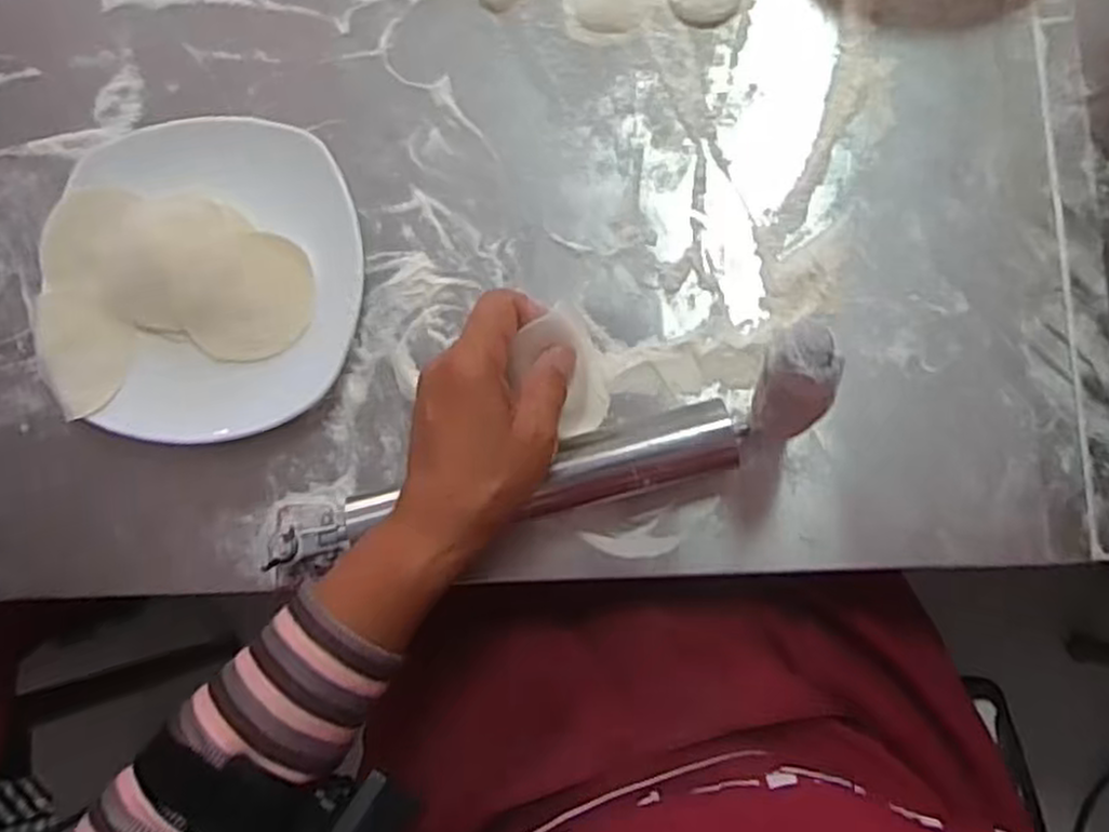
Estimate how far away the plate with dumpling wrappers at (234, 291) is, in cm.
47.4
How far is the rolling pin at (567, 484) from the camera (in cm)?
43.0
